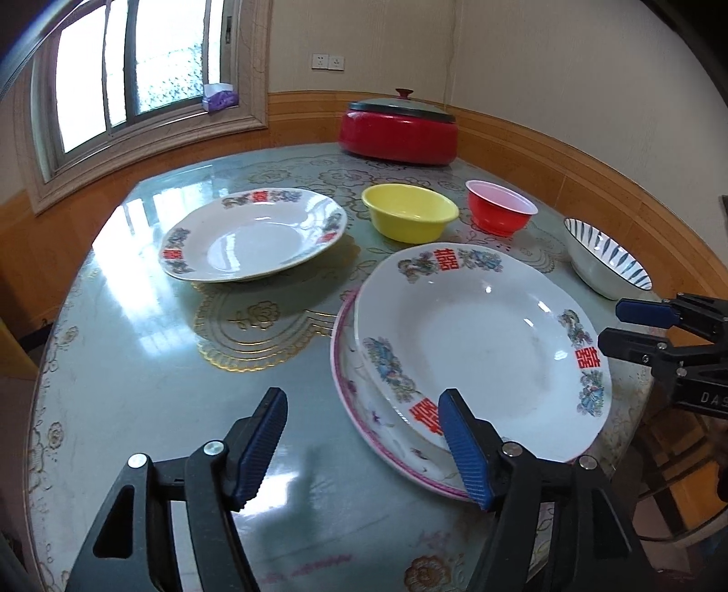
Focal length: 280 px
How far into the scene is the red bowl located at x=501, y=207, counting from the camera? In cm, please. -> About 32.0 cm
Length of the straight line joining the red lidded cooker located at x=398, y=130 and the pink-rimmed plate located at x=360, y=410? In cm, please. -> About 62.5 cm
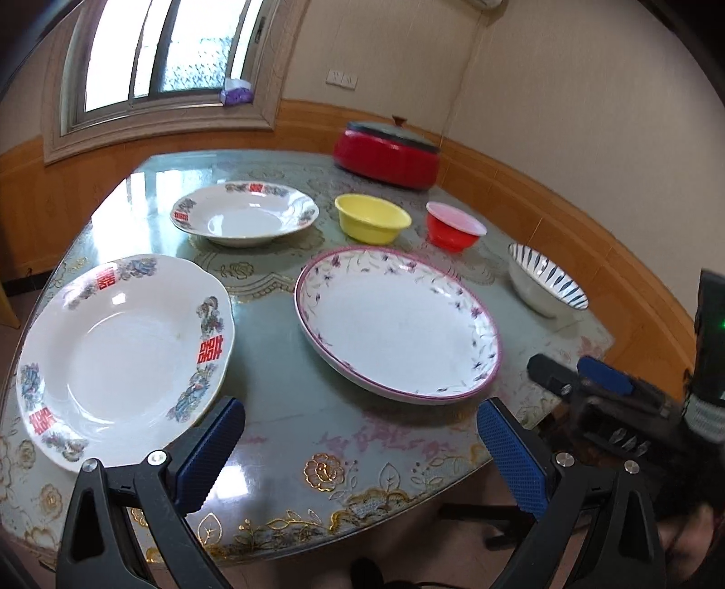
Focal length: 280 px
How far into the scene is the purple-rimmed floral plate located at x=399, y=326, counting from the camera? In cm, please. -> About 27.1 cm
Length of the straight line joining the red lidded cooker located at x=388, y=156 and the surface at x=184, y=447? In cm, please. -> About 74.0 cm
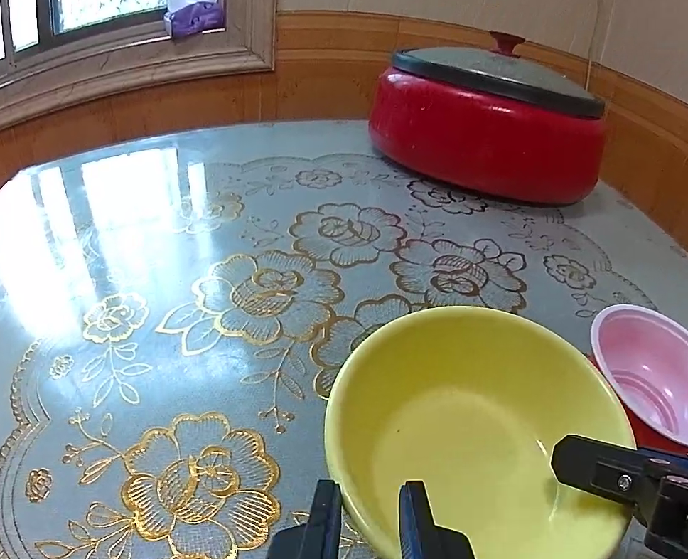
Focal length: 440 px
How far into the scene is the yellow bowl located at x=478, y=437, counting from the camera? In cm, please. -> About 16.5 cm
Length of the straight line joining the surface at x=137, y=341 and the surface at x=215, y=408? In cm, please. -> About 8.9 cm
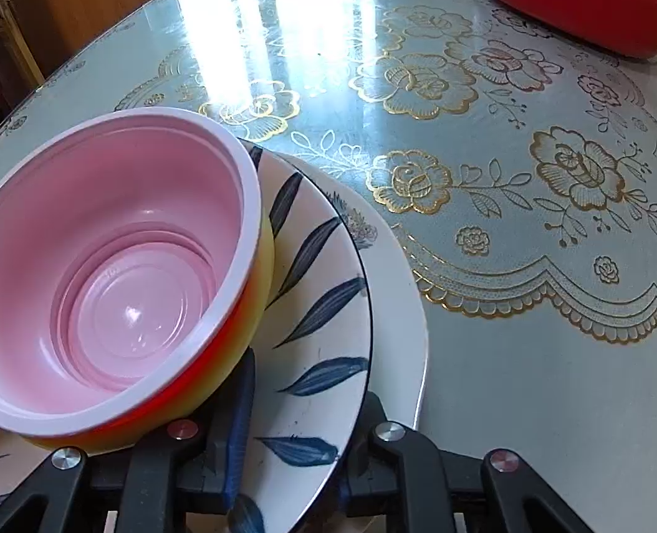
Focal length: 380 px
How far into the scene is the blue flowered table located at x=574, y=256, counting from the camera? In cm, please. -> About 19.9 cm
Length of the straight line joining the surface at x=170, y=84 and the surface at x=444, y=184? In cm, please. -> About 27.7 cm
